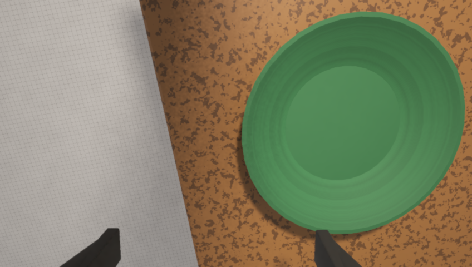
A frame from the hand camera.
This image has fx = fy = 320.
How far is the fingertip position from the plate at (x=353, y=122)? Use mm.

135 mm

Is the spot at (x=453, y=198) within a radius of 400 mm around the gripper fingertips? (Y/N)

Y

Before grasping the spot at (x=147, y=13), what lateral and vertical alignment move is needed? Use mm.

Left by 49 mm, then up by 128 mm

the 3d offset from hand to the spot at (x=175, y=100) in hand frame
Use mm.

Left by 34 mm, then up by 71 mm, then forward by 70 mm

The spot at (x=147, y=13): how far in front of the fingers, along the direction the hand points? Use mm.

63 mm

